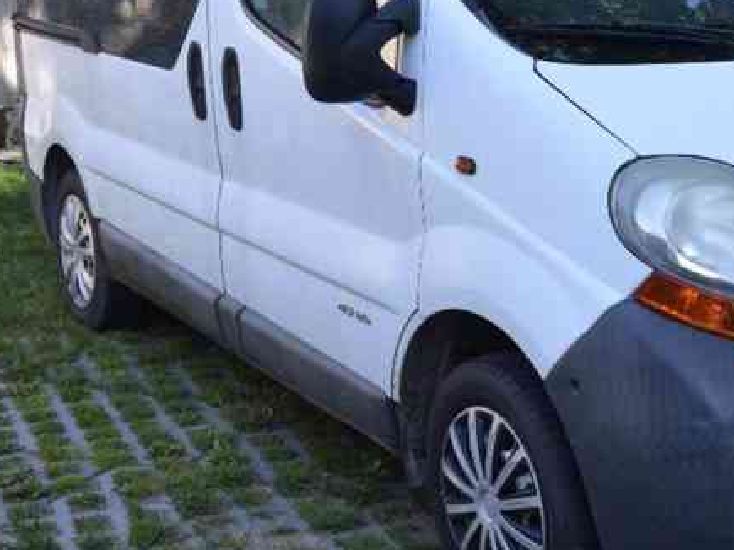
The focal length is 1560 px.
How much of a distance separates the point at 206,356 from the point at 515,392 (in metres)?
2.84

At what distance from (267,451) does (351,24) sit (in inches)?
71.9

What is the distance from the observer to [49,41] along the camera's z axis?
6.42m

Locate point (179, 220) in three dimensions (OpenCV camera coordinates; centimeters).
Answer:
(-61, -18, 521)

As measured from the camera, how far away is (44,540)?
4.40 meters

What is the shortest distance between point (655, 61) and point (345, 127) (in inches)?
35.4

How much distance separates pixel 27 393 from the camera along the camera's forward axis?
5.75 m

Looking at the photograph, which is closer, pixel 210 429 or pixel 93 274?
pixel 210 429

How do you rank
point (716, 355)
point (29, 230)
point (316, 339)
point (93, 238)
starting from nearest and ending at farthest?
1. point (716, 355)
2. point (316, 339)
3. point (93, 238)
4. point (29, 230)

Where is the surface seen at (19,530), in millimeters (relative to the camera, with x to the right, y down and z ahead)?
(-968, 714, 4496)

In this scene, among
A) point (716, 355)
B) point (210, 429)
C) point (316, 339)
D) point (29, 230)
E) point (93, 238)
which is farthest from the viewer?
point (29, 230)

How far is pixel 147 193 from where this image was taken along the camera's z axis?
5.47 m

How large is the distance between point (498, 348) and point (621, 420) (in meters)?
0.67

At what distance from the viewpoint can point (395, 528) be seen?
440 centimetres

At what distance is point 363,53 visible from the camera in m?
3.67

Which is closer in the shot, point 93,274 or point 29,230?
point 93,274

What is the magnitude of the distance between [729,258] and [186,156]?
2429 millimetres

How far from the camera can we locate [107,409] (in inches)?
219

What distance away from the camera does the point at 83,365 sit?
6082 mm

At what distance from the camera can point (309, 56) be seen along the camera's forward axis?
3.72m

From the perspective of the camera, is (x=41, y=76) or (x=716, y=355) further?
(x=41, y=76)

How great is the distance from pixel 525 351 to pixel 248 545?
1310mm

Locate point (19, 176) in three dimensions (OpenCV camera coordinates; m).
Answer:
(-2.19, -0.63, 10.10)
